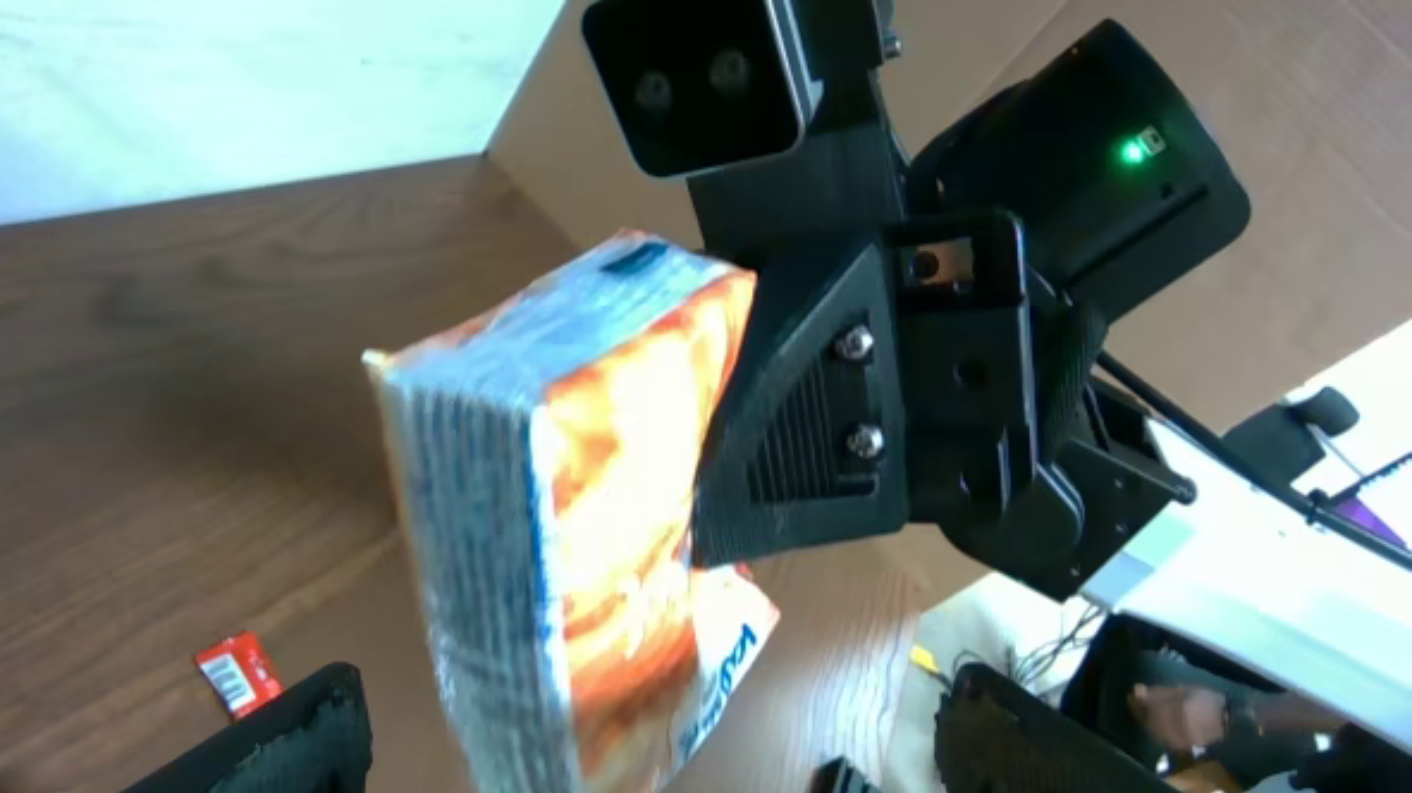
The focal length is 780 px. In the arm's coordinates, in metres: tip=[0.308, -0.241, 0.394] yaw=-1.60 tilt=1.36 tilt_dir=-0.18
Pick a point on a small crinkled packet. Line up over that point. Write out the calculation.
Small crinkled packet: at (596, 641)
Where the gripper would land: (628, 718)
Error right in the picture: about -0.011 m
Error up in the picture: about 0.002 m
Picture right, in the arm's axes = (cos(yaw), sin(yaw)) = (cos(-1.60), sin(-1.60)) = (-0.029, -1.000)
Picture up, in the arm's axes = (-sin(yaw), cos(yaw)) = (1.000, -0.029)
Move = error right * picture right + error up * picture up = -0.011 * (-0.029, -1.000) + 0.002 * (1.000, -0.029) = (0.002, 0.011) m
Target = tip + move = (0.308, -0.241) + (0.002, 0.011) = (0.310, -0.230) m
Length of the move = sqrt(0.002^2 + 0.011^2) = 0.011 m
Lined up already (within 0.02 m)? 0.011 < 0.02, so yes
